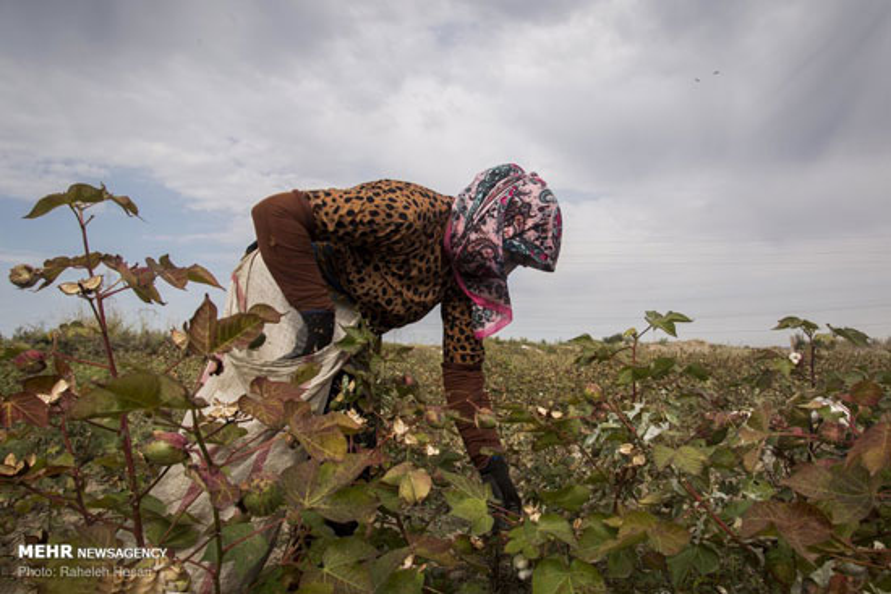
How much farther away does the spot at pixel x=339, y=211 sit than the spot at pixel x=117, y=271? Round it.
2ft.
Could you work out the distance between the green leaf located at x=127, y=395 and the leopard print jacket located at x=394, y=259? Round it.
3ft.
Determine whether the green leaf located at x=127, y=395 is positioned farther from the camera than the leopard print jacket located at x=394, y=259. Yes or no?
No.
Please tell me the depth of the spot at pixel x=402, y=288 as seen from the camera. Round it.
5ft.
What is the depth value of the pink floral headscarf located at x=501, y=238? Round it.
5ft.
What's the camera depth reading for the spot at pixel x=483, y=288? Round it.
6ft.
How far apart, point to point, are the spot at pixel x=117, y=271 and the spot at pixel x=339, y=211? Round it.
2ft.
